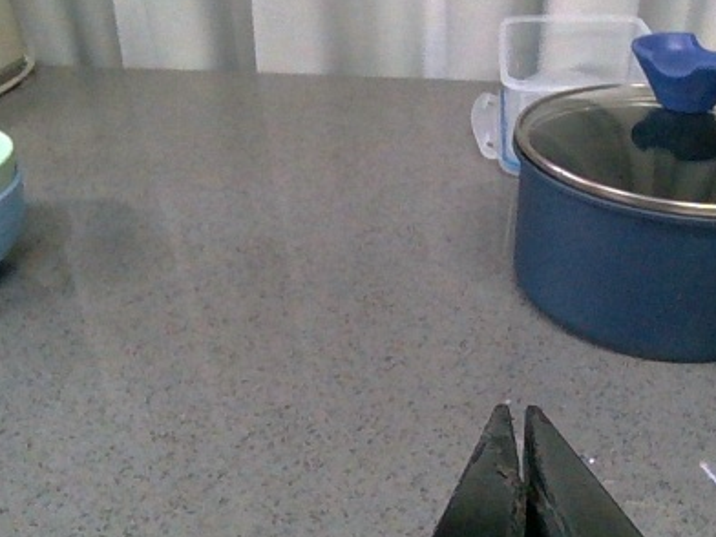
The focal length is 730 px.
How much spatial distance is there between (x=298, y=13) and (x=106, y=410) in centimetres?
53.2

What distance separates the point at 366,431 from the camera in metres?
0.32

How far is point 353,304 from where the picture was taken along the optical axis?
409mm

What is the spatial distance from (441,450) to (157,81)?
0.59 meters

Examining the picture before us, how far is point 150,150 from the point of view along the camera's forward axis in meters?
0.62

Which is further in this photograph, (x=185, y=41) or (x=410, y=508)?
(x=185, y=41)

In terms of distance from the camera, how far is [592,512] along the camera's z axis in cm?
7.5

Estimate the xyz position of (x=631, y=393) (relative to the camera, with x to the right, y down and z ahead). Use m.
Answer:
(0.129, 0.059, 0.333)

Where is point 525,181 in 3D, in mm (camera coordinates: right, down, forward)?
(86, -45, 369)

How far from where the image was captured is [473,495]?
7.9 cm

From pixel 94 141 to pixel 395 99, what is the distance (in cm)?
27.4

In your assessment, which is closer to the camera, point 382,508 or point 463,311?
point 382,508

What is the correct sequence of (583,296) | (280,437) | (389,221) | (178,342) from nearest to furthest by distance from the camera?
(280,437) → (583,296) → (178,342) → (389,221)

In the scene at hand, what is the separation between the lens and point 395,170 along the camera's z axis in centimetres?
56.4

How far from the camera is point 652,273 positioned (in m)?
0.32

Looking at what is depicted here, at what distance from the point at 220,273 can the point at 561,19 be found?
0.44 m

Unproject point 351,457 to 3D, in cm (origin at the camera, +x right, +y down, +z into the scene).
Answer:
(-0.2, 8.0, 30.9)

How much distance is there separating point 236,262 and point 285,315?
0.07 meters

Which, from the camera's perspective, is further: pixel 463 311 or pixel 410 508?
pixel 463 311

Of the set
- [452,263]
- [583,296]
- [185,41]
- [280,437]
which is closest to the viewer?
[280,437]

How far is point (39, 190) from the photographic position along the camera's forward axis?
1.828 feet

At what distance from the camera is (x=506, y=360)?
358 mm

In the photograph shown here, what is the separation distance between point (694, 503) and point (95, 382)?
10.79 inches
